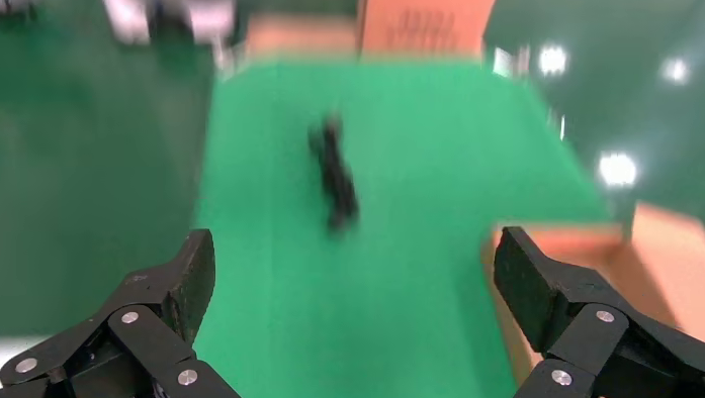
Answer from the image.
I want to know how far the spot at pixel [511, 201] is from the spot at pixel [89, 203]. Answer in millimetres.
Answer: 1367 millimetres.
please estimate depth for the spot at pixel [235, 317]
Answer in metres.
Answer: 0.496 metres.
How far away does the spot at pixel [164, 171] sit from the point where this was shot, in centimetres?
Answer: 156.7 centimetres.
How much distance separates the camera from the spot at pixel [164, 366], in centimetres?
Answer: 8.1 centimetres.
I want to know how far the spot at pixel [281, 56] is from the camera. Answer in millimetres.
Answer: 848 millimetres.
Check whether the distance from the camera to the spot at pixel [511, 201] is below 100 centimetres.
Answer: Yes.
